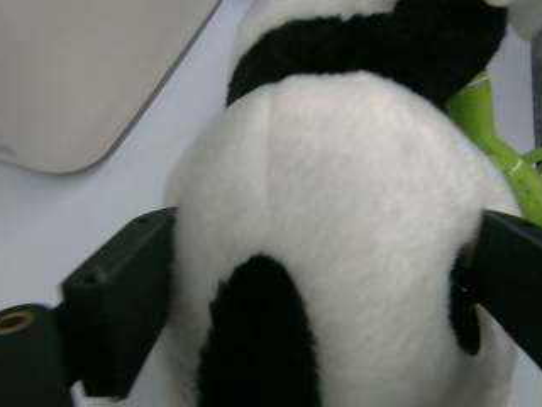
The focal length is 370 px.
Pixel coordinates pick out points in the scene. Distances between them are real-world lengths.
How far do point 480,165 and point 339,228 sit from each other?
4.7cm

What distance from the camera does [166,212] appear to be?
101 mm

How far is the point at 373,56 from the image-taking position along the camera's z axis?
0.149 meters

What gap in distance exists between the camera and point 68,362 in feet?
0.209

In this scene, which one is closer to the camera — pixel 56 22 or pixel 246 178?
pixel 246 178

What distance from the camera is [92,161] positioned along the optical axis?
23.7 cm

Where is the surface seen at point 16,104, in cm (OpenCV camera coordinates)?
(-11.8, -4.6, 17.8)

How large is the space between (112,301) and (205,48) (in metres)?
0.277

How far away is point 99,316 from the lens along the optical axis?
0.215 feet

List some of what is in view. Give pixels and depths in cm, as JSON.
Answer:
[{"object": "bamboo", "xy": [520, 170], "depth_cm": 15.8}]

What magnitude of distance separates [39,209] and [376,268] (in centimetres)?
22.6

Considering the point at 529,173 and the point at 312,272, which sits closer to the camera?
the point at 312,272

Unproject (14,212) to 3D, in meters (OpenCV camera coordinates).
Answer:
(-0.156, 0.006, 0.233)

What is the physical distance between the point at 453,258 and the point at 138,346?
7.4cm

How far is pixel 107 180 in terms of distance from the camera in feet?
0.800

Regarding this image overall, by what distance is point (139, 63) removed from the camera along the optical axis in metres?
0.244

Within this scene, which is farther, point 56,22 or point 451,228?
point 56,22

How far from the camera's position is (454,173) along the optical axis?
9.2cm
